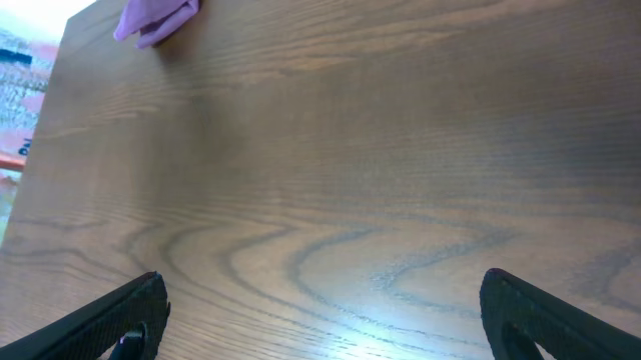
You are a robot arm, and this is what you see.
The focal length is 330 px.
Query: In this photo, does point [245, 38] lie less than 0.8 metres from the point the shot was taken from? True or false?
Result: true
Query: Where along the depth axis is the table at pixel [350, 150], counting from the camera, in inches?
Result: around 12.6 inches
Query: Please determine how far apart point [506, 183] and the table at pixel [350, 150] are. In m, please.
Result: around 0.138 metres
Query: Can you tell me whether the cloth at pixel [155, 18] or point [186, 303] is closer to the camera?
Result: point [186, 303]
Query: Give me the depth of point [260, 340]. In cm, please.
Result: around 32.2 centimetres
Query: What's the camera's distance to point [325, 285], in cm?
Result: around 30.0 centimetres
